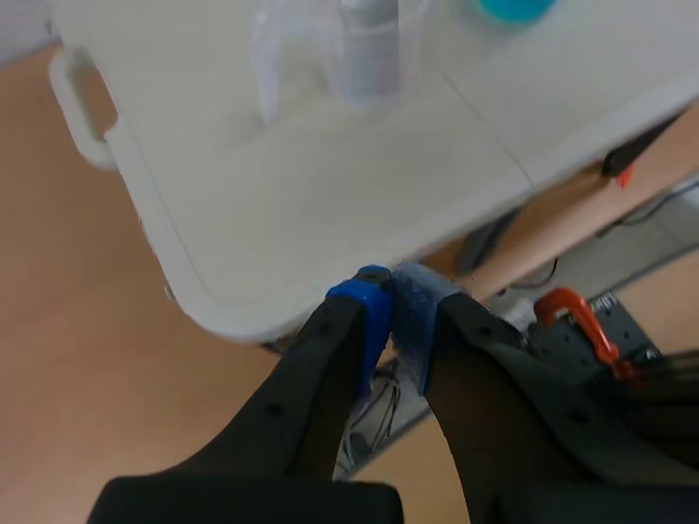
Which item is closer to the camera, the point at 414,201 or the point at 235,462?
the point at 235,462

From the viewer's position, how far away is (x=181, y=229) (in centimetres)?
32.0

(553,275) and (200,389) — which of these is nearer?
(200,389)

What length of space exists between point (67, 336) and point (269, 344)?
28.8 centimetres

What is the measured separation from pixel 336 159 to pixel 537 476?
297 mm

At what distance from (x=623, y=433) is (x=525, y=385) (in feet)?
0.049

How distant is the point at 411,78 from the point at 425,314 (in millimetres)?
295

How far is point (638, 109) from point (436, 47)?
0.171m

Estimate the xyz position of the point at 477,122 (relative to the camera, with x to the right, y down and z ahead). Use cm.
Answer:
(9.9, -11.8, 34.0)

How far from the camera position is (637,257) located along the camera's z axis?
1242 mm

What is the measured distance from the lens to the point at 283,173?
0.334m

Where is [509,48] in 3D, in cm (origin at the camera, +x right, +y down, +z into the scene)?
(13.4, -19.0, 36.4)

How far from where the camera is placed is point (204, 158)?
341mm

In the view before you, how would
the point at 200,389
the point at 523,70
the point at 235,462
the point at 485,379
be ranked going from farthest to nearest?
the point at 200,389 > the point at 523,70 > the point at 485,379 > the point at 235,462

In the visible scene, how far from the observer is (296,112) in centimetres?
35.2

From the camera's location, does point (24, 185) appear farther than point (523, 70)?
Yes

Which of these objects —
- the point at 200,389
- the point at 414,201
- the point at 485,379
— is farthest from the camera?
the point at 200,389

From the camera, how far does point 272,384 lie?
7.6 centimetres

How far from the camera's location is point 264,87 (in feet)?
1.053

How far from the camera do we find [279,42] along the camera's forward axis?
294mm

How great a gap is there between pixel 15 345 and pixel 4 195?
222 mm

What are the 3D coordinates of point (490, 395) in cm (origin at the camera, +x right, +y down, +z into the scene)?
(2.6, 2.4, 8.1)

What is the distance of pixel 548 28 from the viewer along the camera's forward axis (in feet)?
1.211
